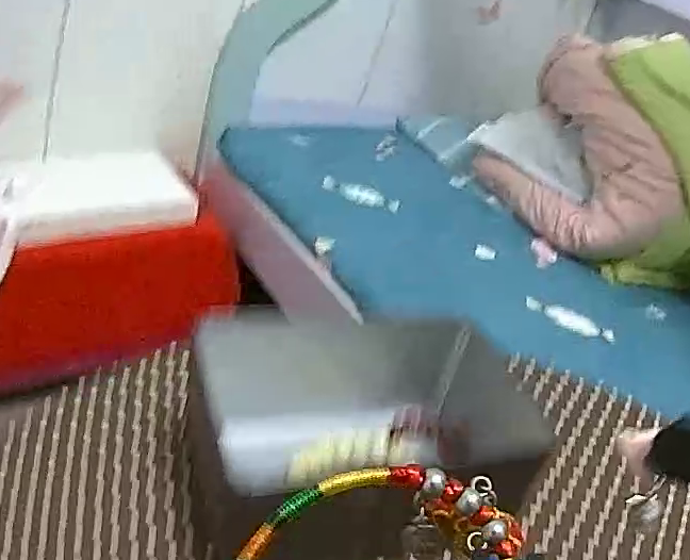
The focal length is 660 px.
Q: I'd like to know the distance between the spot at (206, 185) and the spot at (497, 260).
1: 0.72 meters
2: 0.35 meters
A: 1
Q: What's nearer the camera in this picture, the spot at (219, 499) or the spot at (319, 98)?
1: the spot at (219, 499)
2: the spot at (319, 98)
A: 1
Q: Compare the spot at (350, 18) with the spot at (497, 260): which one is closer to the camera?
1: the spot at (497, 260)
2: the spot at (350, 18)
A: 1
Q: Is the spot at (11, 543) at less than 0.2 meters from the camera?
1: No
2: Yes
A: 1
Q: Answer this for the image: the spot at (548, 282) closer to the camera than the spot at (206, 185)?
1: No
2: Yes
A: 2
